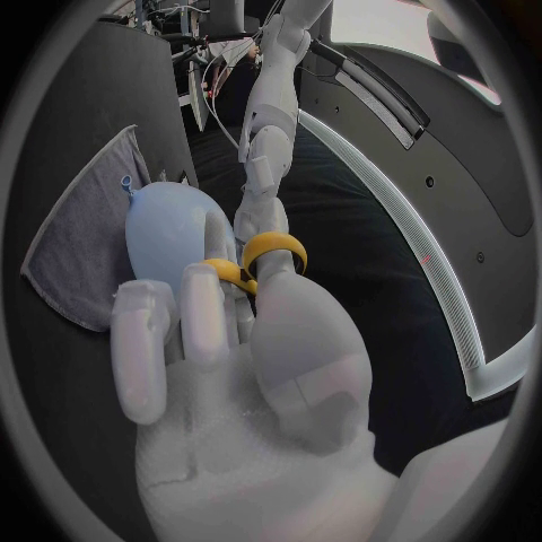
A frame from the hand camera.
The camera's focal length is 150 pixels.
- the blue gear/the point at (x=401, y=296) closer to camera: Blue gear not visible.
- farther object (the point at (x=377, y=158) | the point at (x=182, y=143)): point at (x=377, y=158)
